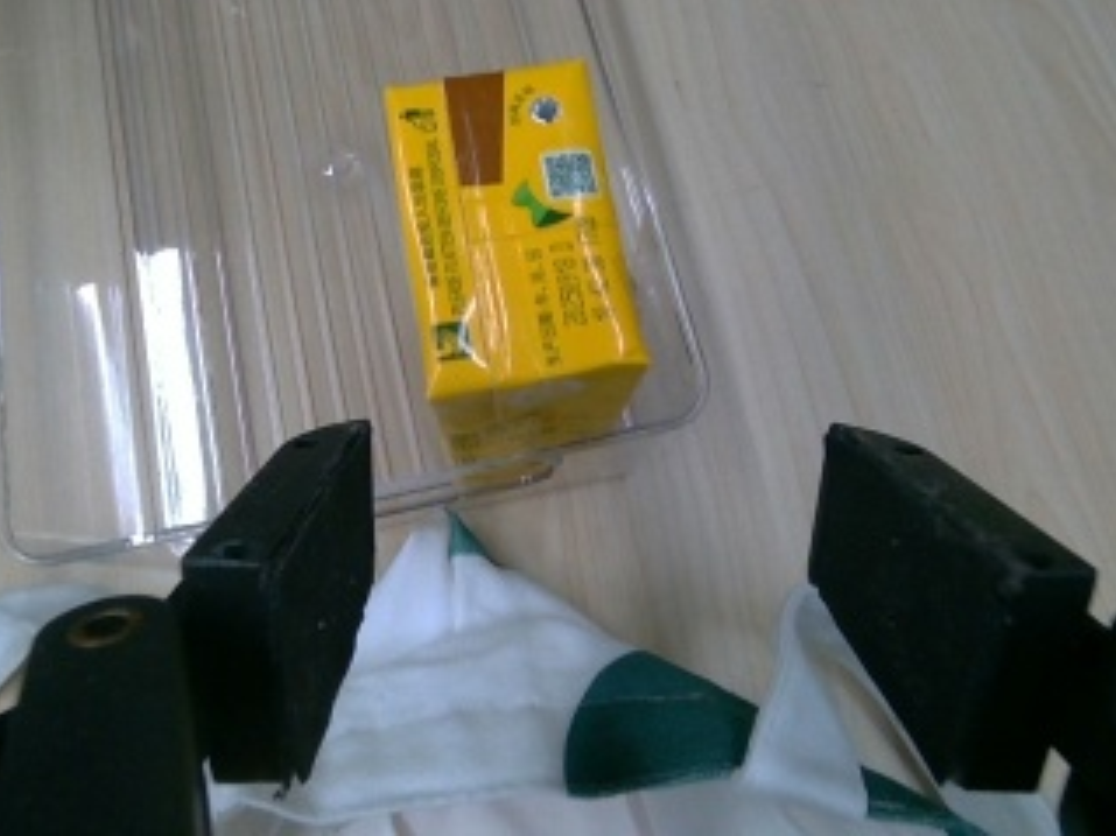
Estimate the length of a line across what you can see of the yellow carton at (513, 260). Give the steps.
Actual span ≈ 3.8 cm
Opposite edges: (414, 278), (621, 242)
Span in the image = √((621 − 414)² + (278 − 242)²) = 210 px
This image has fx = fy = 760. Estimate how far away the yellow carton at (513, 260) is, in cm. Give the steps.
Distance = focal length × actual span ÷ span in the image = 760 × 3.8 ÷ 210 = 13.8 cm
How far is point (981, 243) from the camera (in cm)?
26.9
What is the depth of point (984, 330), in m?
0.261
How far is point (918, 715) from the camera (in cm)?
7.8
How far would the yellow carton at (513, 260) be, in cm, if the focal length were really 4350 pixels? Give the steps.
Distance = focal length × actual span ÷ span in the image = 4350 × 3.8 ÷ 210 = 78.7 cm
